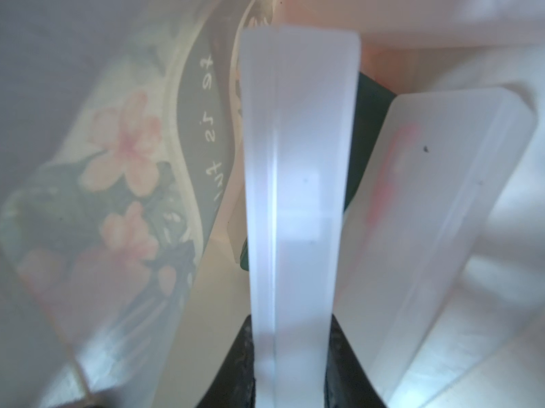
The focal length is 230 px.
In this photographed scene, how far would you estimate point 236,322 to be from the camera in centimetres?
26.8

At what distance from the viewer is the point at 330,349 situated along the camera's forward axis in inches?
3.08

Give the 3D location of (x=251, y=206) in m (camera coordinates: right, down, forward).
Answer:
(-0.006, 0.001, 0.067)

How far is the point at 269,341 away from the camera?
0.254ft

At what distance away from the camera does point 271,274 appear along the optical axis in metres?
0.072

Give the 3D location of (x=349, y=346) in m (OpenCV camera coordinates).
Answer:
(0.026, 0.045, 0.076)

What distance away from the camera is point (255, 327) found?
3.03 inches

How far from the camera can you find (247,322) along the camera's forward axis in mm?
90

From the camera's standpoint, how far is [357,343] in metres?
0.183

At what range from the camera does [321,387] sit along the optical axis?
8.1cm

